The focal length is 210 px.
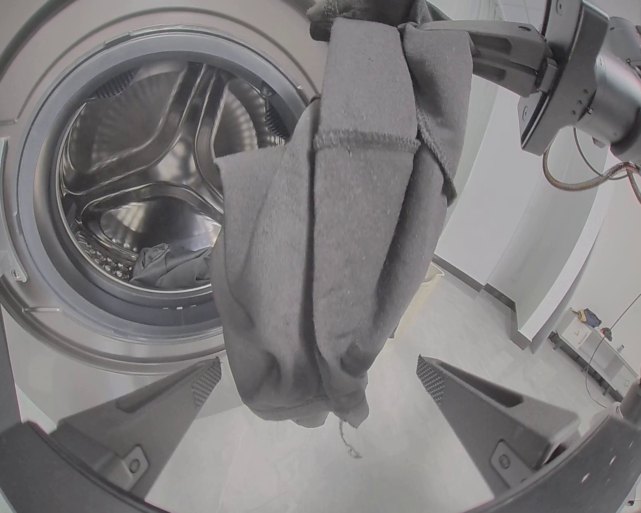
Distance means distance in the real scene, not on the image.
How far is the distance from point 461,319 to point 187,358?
1.55 m

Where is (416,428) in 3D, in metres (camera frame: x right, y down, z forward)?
(0.290, 0.516, 0.496)

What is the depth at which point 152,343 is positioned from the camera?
0.21 metres

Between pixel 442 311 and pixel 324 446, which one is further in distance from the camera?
pixel 442 311

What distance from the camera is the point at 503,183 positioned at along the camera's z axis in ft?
5.45

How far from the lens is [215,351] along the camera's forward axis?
285 mm

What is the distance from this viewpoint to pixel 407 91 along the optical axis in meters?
0.07

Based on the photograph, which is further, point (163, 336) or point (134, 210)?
point (134, 210)

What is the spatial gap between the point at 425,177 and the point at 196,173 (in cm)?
45.0

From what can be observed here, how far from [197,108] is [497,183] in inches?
98.62

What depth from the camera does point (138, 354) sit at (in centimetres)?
20.5

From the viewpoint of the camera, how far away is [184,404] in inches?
2.48

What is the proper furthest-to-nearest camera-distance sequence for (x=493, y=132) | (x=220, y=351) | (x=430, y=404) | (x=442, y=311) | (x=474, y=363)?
(x=493, y=132), (x=442, y=311), (x=474, y=363), (x=430, y=404), (x=220, y=351)

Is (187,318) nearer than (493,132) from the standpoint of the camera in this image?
Yes

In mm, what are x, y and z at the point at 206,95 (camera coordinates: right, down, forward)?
(-217, -309, 311)

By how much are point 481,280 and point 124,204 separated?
2.70 meters

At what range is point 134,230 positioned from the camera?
379mm

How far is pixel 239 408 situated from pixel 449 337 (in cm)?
107.3

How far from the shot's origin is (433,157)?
8.0cm

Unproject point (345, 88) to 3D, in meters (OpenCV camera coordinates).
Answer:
(0.010, -0.065, 0.068)

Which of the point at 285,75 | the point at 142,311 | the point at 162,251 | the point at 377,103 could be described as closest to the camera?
the point at 377,103

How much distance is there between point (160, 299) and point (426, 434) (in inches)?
29.96

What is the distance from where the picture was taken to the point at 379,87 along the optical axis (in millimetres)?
69
